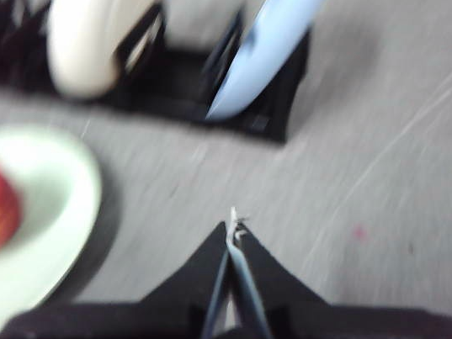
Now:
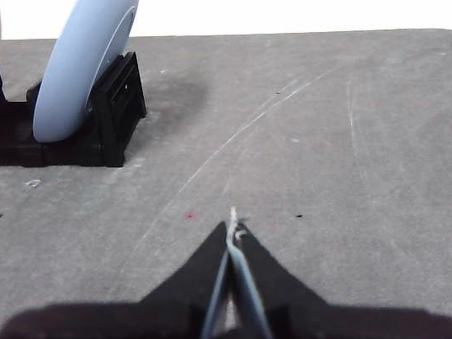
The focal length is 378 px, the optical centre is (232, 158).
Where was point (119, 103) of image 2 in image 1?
[291, 81]
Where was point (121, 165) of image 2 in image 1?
[283, 147]
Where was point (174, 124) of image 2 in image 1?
[338, 94]
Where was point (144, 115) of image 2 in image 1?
[305, 75]
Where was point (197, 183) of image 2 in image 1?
[367, 190]
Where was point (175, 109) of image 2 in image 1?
[339, 71]
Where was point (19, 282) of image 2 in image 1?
hidden
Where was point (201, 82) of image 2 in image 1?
[370, 29]
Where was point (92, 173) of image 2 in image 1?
[253, 153]
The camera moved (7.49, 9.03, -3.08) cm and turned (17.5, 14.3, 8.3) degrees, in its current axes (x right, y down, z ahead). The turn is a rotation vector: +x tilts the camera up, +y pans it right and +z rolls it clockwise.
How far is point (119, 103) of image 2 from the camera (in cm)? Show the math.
Match in image 1: (291, 81)
Lens distortion: small
Without the rotation = (291, 81) rotated by (-17.5, -14.3, -8.3) degrees = (192, 197)
Disparity in y = 197 - 103 = 94 px
Pixels from centre = 197 - 158 = 39 px
Depth = (focal length * move down - pixels from centre * move ahead) / disparity = (378 * 9.03 - 39 * (-3.08)) / 94 = (3413.34 - (-120.12)) / 94 = 3533.46 / 94 = 37.6 cm
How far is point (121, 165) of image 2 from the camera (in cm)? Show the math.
Match in image 1: (283, 147)
Lens distortion: small
Without the rotation = (283, 147) rotated by (-17.5, -14.3, -8.3) degrees = (194, 265)
Disparity in y = 265 - 165 = 100 px
Pixels from centre = 265 - 158 = 107 px
Depth = (focal length * move down - pixels from centre * move ahead) / disparity = (378 * 9.03 - 107 * (-3.08)) / 100 = (3413.34 - (-329.56)) / 100 = 3742.9 / 100 = 37.4 cm
